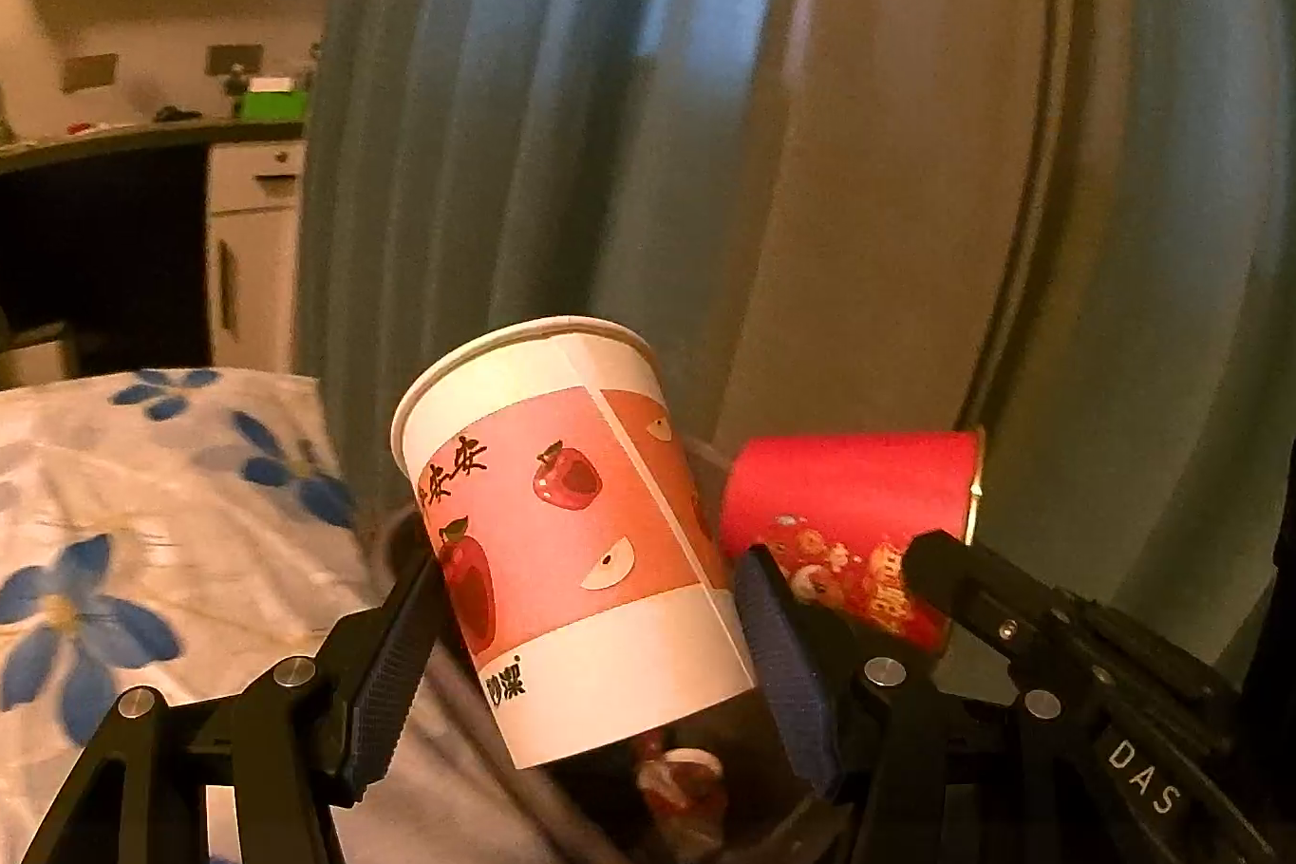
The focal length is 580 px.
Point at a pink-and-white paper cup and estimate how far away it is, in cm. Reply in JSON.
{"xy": [536, 444], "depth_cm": 10.6}
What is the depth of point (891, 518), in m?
0.161
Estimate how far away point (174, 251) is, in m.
1.000
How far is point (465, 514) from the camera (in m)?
0.107
